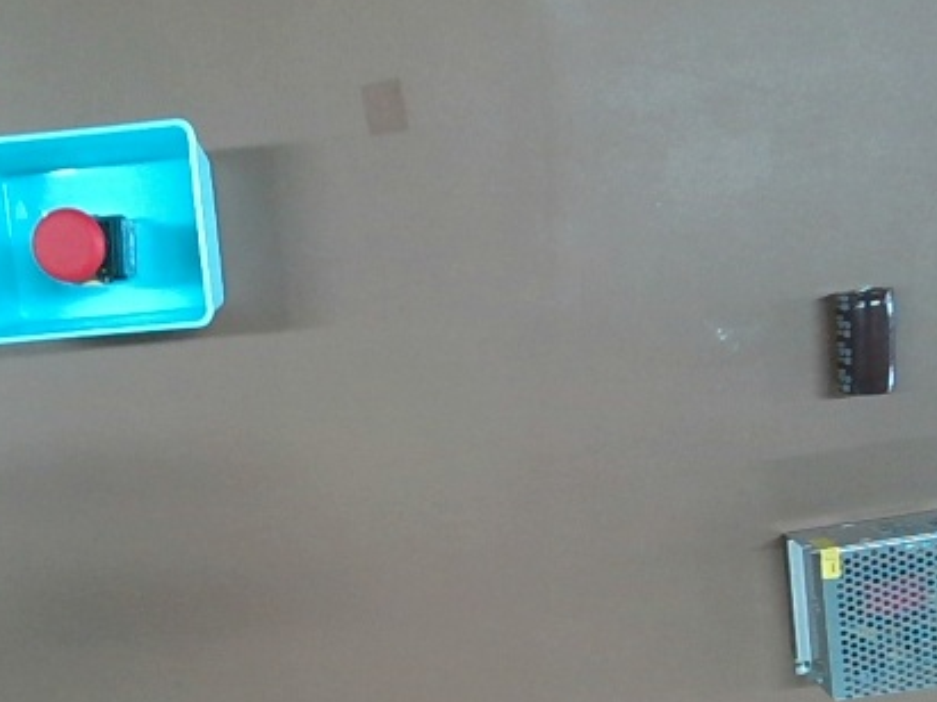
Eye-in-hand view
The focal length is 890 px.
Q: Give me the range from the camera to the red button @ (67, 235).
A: 466 millimetres.
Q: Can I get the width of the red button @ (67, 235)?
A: 39 millimetres.
